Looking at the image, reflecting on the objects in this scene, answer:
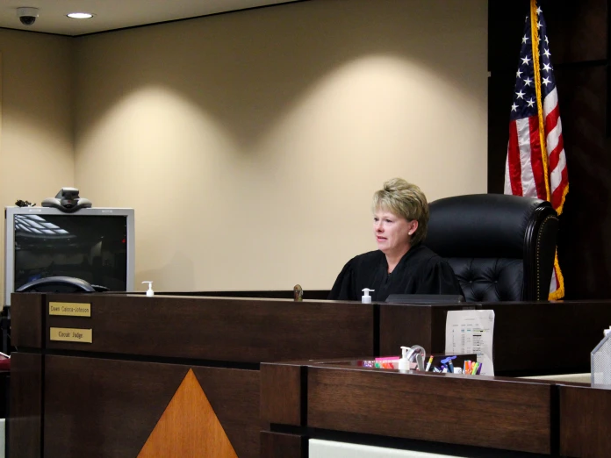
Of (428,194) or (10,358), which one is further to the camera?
(428,194)

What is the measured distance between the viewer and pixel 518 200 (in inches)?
256

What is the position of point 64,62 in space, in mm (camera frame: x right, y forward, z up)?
(-1814, 12841, 1252)

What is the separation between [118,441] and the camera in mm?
5815

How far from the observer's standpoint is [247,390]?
528 cm

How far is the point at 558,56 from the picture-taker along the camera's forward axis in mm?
8724

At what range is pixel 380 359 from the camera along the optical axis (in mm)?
3934

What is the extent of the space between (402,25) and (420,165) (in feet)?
2.74

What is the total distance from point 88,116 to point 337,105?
3.02m

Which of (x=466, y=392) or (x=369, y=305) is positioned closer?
(x=466, y=392)

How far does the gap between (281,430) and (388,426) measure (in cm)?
38

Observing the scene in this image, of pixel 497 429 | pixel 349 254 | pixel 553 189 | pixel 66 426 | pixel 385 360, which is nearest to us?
pixel 497 429

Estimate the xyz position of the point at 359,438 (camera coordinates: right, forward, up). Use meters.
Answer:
(0.11, 3.50, -0.43)

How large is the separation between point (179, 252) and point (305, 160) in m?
1.56

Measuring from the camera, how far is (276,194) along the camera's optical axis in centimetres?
1090

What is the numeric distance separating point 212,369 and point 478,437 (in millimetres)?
2329

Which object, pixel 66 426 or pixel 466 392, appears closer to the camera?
pixel 466 392

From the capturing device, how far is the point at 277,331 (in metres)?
5.18

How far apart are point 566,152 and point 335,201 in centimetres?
204

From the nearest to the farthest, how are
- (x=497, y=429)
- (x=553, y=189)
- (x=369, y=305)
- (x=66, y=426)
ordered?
(x=497, y=429), (x=369, y=305), (x=66, y=426), (x=553, y=189)

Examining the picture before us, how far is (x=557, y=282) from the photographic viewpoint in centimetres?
849

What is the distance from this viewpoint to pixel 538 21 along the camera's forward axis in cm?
866

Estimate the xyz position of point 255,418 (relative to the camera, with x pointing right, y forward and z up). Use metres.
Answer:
(-0.15, 5.22, -0.58)
